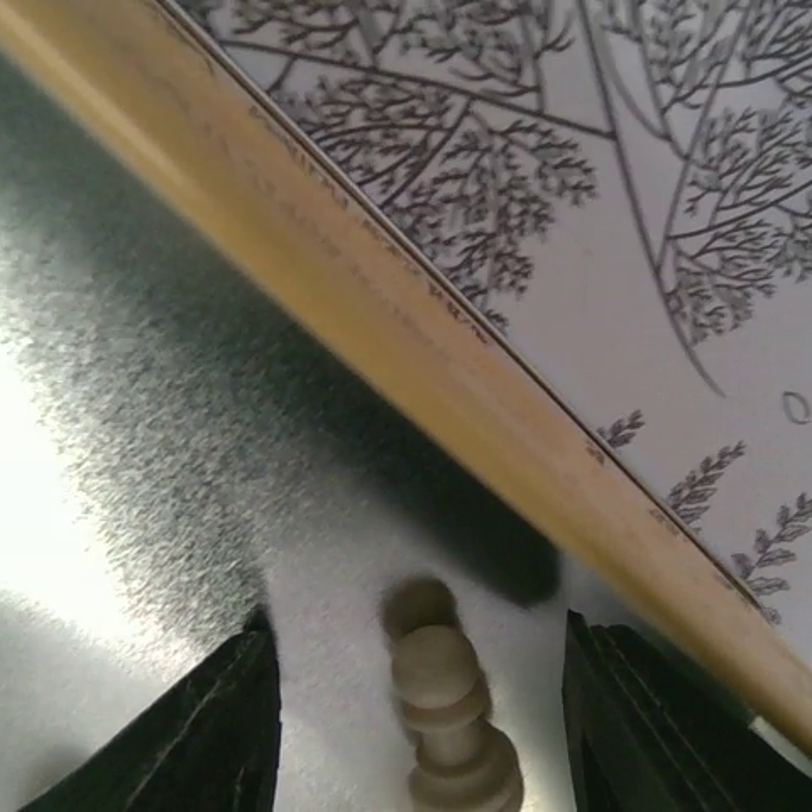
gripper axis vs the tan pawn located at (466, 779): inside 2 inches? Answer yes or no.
Yes
